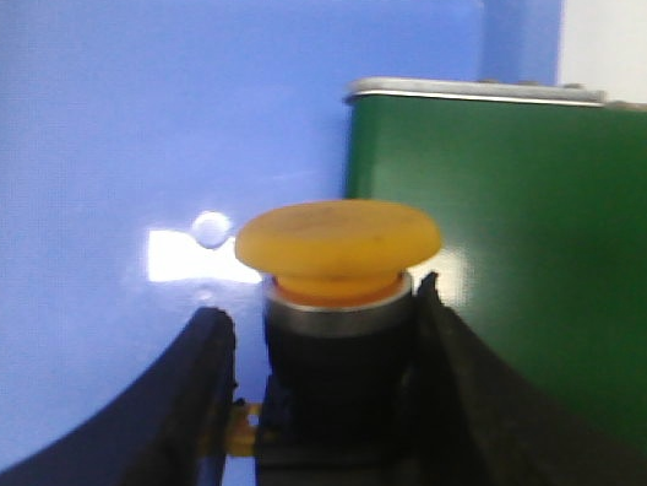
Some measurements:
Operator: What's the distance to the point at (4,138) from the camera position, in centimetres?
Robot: roughly 25.1 cm
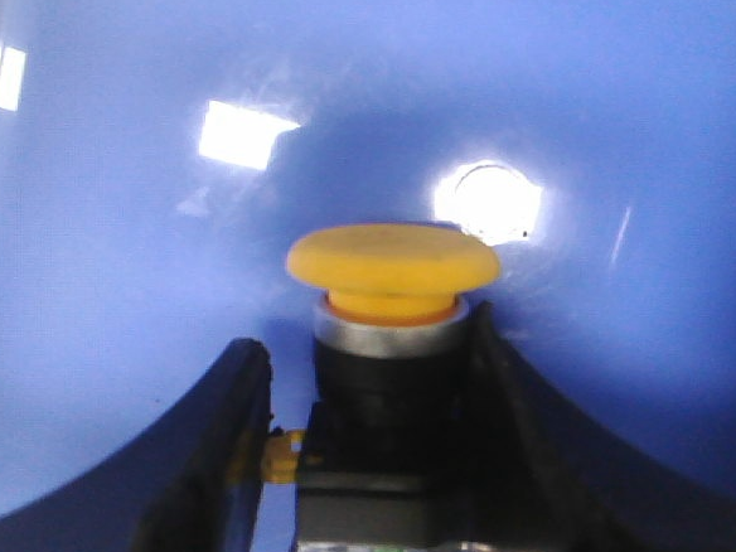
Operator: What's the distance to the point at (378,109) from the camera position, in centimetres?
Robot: roughly 12.4 cm
